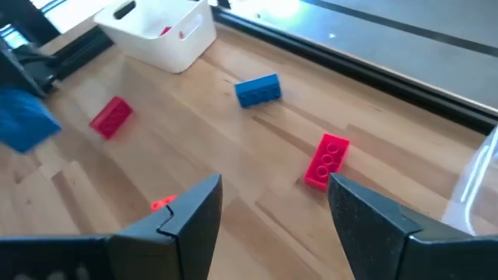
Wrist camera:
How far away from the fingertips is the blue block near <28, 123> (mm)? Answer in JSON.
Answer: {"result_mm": 204}
